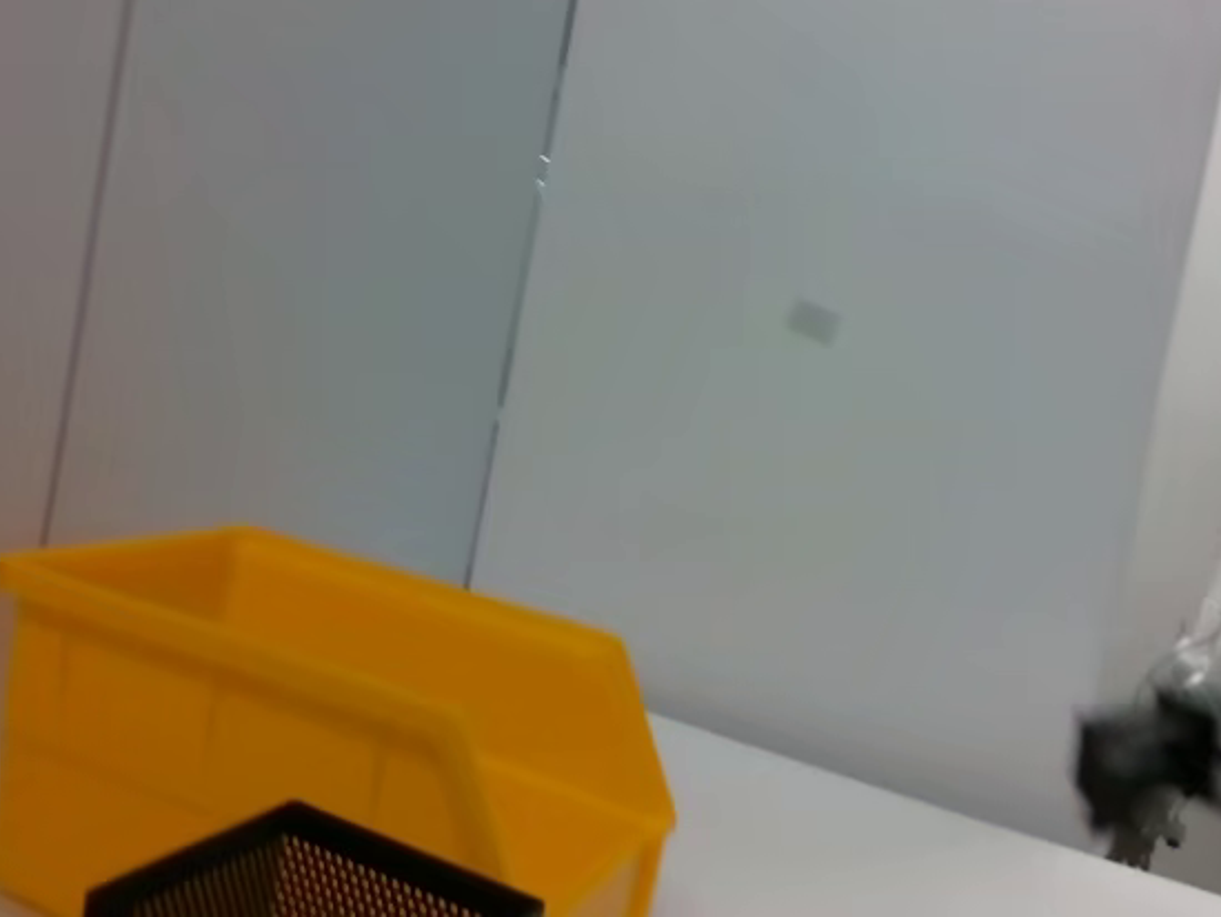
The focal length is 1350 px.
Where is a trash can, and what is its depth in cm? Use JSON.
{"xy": [283, 729], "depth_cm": 42.4}
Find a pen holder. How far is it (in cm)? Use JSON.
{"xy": [303, 875], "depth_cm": 33.2}
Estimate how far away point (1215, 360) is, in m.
2.321
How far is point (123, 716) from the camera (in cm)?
45.0
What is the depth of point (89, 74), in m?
0.525
